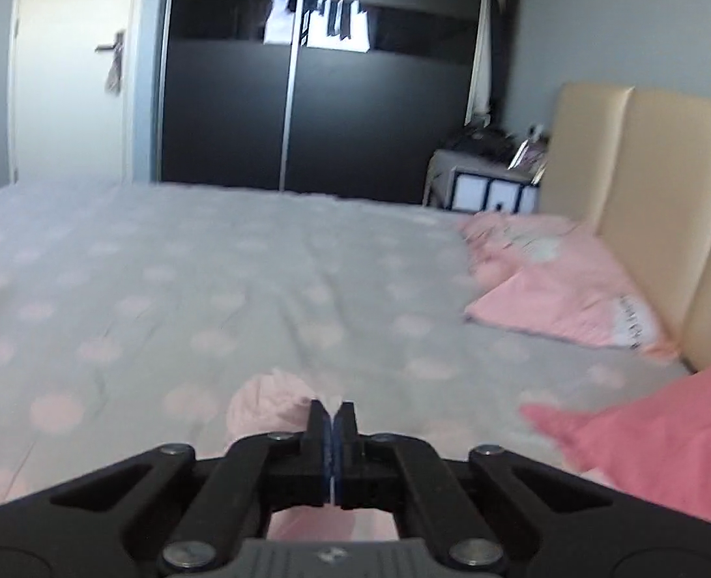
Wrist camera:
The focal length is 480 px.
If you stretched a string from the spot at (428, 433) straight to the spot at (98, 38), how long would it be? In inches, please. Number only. 100.2
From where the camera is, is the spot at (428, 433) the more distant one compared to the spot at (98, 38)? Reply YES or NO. NO
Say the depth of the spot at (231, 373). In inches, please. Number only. 25.5
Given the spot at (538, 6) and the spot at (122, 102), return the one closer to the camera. spot at (538, 6)
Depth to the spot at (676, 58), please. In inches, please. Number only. 38.3
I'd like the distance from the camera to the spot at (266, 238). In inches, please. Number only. 45.8
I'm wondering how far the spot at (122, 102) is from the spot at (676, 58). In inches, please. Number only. 95.8
